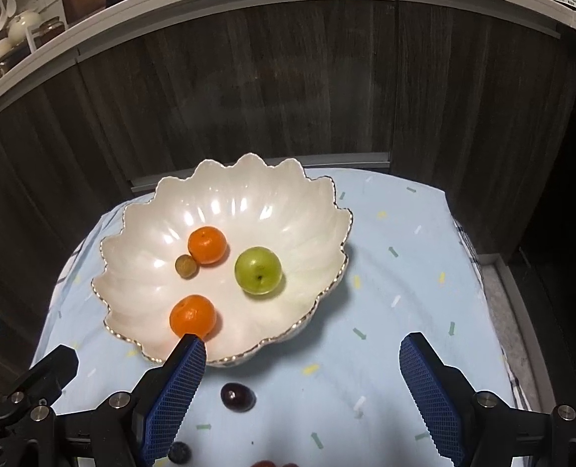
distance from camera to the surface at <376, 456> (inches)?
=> around 7.6 inches
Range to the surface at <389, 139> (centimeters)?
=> around 55.9 centimeters
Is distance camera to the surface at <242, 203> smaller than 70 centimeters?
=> yes
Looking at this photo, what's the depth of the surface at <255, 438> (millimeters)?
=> around 219 millimeters
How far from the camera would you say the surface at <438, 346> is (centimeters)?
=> around 25.0 centimeters
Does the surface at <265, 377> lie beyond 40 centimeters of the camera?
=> no
